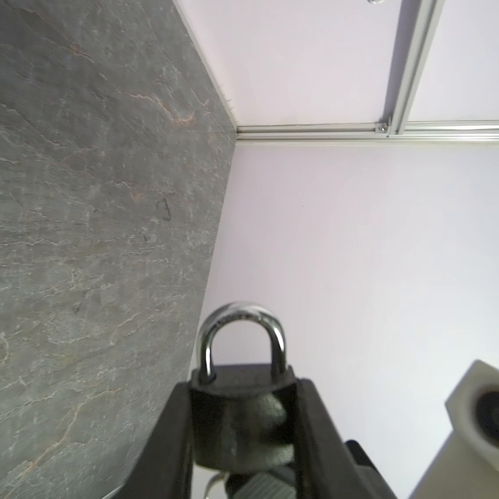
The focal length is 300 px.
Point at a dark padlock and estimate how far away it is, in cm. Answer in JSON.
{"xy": [245, 395], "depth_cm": 8.0}
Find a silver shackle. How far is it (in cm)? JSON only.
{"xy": [236, 311], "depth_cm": 8.4}
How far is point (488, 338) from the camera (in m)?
0.57
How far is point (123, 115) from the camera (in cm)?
39.9
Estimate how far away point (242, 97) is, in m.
0.72
